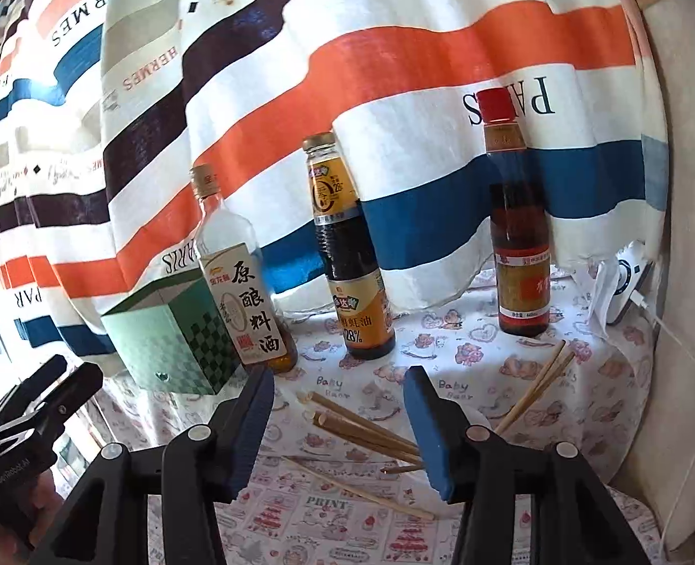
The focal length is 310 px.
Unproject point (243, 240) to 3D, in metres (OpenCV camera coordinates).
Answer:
(-0.108, -0.044, 0.311)

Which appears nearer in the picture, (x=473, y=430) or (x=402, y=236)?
(x=473, y=430)

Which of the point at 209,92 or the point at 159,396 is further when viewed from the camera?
the point at 159,396

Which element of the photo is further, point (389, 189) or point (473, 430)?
point (389, 189)

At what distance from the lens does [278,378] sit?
13.93 inches

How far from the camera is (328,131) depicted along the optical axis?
28.5 centimetres

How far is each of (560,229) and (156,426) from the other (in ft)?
2.166

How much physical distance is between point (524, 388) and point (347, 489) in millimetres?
240

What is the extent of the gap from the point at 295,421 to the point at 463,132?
377 millimetres

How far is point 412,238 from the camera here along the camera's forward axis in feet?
0.840

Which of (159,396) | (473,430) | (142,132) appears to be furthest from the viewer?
(159,396)

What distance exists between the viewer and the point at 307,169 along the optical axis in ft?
0.961

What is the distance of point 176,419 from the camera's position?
422 millimetres

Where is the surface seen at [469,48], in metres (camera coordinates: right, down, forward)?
(0.126, -0.240, 0.236)

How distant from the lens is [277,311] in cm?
35.2

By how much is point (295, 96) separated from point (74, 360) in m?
0.621

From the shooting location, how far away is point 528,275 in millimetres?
275

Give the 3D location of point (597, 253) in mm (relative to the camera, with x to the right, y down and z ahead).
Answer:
(247, -30, 234)

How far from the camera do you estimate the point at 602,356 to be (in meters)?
0.239

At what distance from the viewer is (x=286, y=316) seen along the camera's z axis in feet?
1.439

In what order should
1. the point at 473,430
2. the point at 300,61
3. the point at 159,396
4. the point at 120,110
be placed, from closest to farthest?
the point at 473,430 < the point at 300,61 < the point at 120,110 < the point at 159,396

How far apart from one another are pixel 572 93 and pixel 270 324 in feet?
1.260

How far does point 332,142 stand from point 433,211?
0.118m
